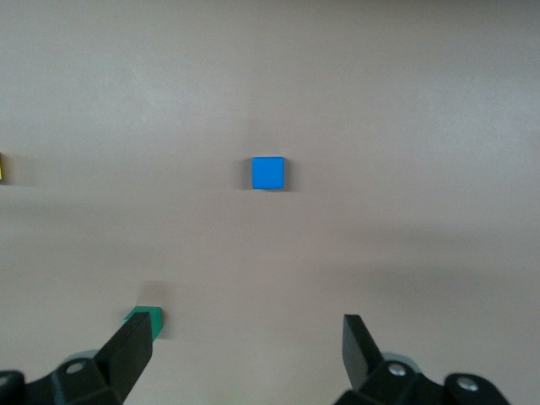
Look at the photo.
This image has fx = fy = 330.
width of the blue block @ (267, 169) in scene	2 inches
